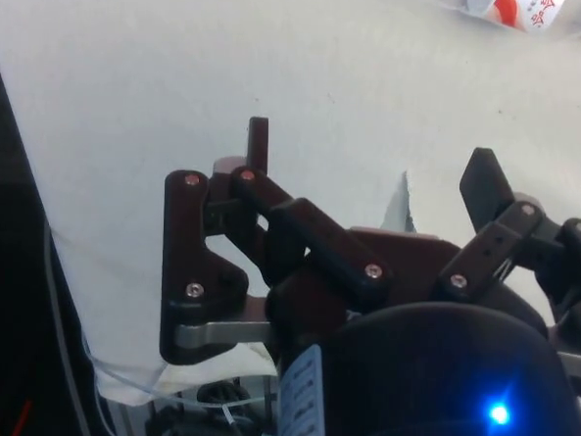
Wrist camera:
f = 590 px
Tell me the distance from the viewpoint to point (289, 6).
About 19.6 in.

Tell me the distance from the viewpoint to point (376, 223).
About 24.2 in.

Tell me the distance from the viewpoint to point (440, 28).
About 19.7 in.

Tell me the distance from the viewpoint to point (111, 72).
About 21.2 in.

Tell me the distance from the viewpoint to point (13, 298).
About 49.2 in.

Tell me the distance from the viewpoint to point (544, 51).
About 20.0 in.

